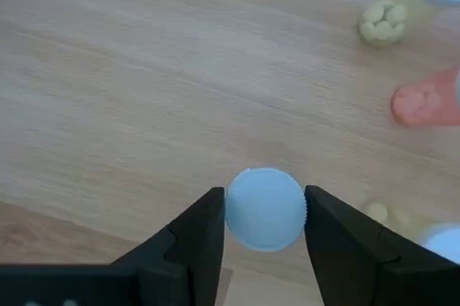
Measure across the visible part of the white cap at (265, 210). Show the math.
Physical size ~ 2.5 cm
Opposite edges: (265, 168), (265, 251)
Size in the image = 251 - 168 = 83 px
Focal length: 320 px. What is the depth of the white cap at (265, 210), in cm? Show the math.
Distance = focal length * physical size / size in the image = 320 * 2.5 / 83 = 9.6 cm
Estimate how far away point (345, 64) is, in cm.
16.2
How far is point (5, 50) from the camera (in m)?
0.18
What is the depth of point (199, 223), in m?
0.08
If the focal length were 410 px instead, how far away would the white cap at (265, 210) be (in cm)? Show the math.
Distance = focal length * physical size / size in the image = 410 * 2.5 / 83 = 12.3 cm
